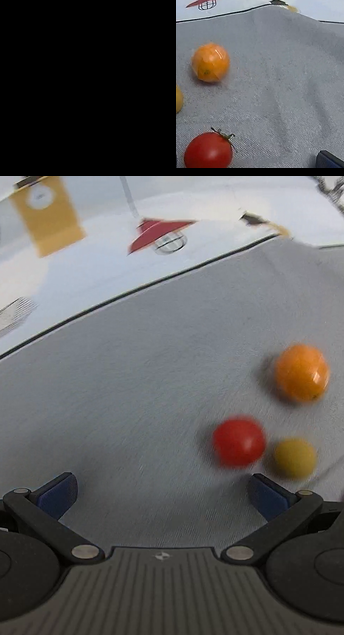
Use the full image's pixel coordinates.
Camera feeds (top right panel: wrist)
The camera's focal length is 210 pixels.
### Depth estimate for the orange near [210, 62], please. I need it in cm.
19.0

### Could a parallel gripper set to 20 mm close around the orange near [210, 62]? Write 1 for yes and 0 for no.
0

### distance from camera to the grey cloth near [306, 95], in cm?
19.1

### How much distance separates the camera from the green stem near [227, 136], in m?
0.138

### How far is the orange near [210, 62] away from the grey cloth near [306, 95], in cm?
9.2

